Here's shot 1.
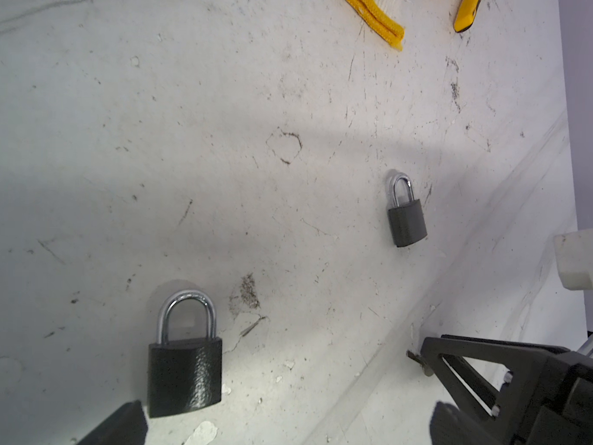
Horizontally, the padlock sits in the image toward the left.
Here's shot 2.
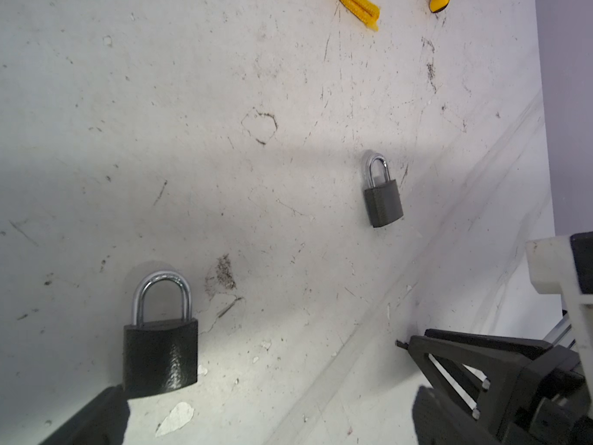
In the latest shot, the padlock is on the left.
